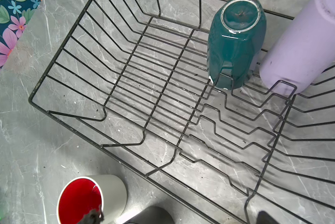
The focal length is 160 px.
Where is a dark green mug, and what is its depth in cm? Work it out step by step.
Location: (235, 46)
Endpoints: (208, 37), (260, 49)
Size in the image = sqrt((260 - 208)^2 + (49 - 37)^2) = 53 px
Real size: about 7.2 cm
Depth = focal length * real size / size in the image = 160 * 7.2 / 53 = 21.7 cm
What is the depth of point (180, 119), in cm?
33.2
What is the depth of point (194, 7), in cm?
38.4
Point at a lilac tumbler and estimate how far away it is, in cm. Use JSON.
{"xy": [318, 39], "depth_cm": 18.2}
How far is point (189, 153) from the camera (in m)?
0.317
